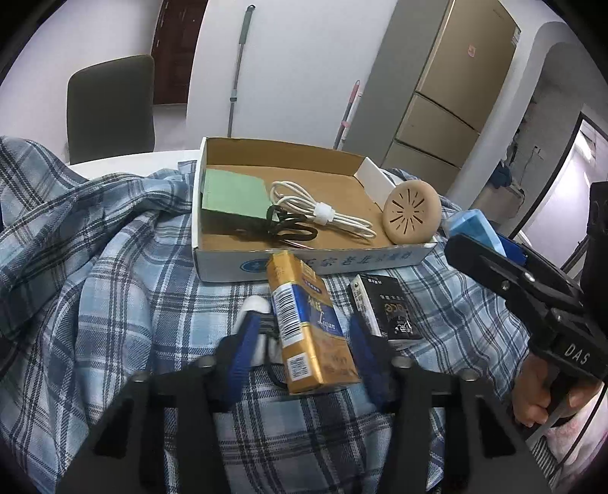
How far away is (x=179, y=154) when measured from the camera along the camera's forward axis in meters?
0.297

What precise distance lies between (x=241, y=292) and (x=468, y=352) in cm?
23.5

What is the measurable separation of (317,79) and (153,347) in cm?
137.4

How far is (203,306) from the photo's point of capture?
6.17 inches

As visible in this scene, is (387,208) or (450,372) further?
(387,208)

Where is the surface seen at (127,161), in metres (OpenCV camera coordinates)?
(-0.264, -0.143, 0.255)

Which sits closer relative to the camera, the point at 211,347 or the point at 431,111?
the point at 211,347

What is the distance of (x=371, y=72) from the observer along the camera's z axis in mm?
988

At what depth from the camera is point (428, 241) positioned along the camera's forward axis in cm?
23.6

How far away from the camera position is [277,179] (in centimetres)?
28.6

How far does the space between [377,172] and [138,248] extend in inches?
12.25

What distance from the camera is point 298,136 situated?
127.2 centimetres

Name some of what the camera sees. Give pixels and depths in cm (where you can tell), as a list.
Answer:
- beige disc [412,217]: 24.4 cm
- blue plaid shirt [114,266]: 12.0 cm
- box [236,262]: 15.6 cm
- gold cigarette pack [308,323]: 11.7 cm
- black sachet [388,308]: 17.1 cm
- white cable [323,213]

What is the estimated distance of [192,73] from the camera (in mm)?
815

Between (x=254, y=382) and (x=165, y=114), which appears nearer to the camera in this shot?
(x=254, y=382)

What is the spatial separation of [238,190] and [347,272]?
131mm

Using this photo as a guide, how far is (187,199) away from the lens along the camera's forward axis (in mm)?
215

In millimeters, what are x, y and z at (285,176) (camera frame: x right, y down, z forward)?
(-24, -106, 296)
